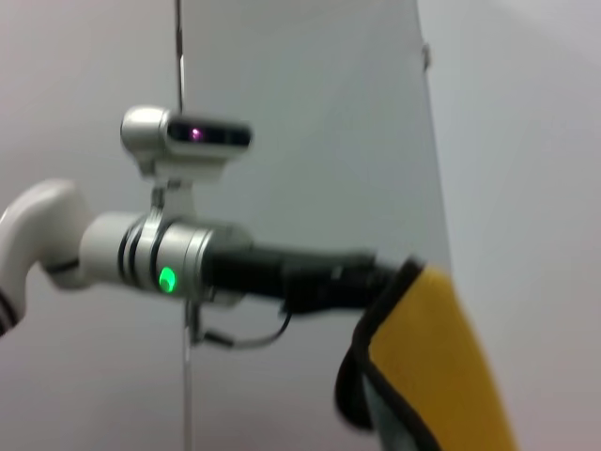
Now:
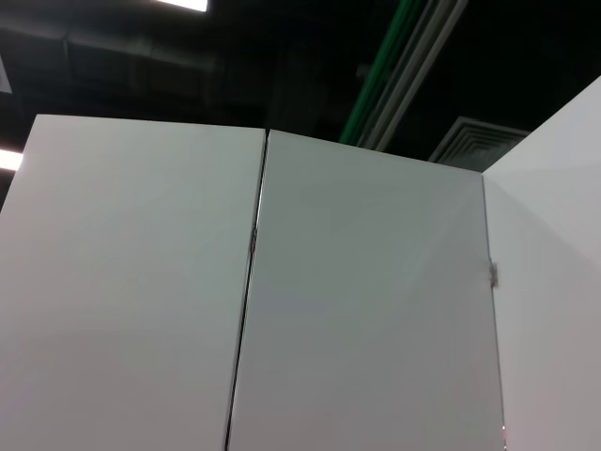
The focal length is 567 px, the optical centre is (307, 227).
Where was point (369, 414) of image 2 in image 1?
[318, 203]
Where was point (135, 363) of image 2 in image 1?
[78, 179]
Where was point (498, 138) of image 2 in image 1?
out of view
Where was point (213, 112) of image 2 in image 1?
out of view
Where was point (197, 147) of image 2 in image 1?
out of view
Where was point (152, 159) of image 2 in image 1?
out of view
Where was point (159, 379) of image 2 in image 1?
[106, 192]
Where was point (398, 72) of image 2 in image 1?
out of view
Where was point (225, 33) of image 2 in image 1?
out of view
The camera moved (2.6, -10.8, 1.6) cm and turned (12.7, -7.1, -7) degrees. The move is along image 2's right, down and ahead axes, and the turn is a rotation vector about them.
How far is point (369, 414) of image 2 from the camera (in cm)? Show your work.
Match in image 1: (318, 203)
Lens distortion: small
With the camera's turn undone = (318, 203) rotated by (-12.7, 7.1, 7) degrees = (385, 336)
Disparity in y = 336 − 414 = -78 px
Pixels from centre = 336 − 227 = 109 px
Depth = (focal length × move down − pixels from centre × move ahead) ÷ disparity = (567 × (-10.8) − 109 × 1.6) ÷ (-78) = (-6123.6 − 174.4) ÷ (-78) = -6298 ÷ (-78) = 80.7 cm
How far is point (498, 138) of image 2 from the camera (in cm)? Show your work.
Match in image 1: out of view, so can't triangulate
Estimated depth ≈ 310.7 cm
